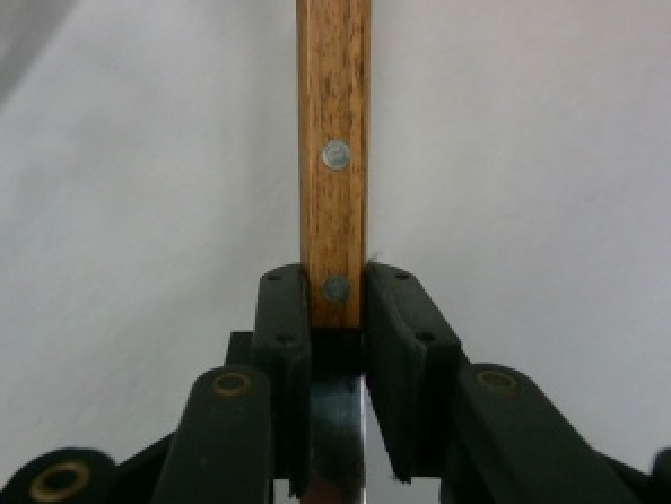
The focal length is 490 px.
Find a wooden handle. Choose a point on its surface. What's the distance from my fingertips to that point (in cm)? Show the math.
Where the fingertips would meet: pixel (335, 304), depth ≈ 11.4 cm
Wooden handle: pixel (335, 87), depth ≈ 8.5 cm
Forward = object depth − fingertip depth = 8.5 − 11.4 = -2.9 cm
Right of the fingertips ≈ -0.2 cm
Down from the fingertips ≈ -3.9 cm
Straight-line distance = √(forward² + right² + down²) = √((-2.9)² + (-0.2)² + (-3.9)²) = 4.9 cm
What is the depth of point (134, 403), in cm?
12.5
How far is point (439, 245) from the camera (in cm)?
13.1
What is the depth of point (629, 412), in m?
0.13
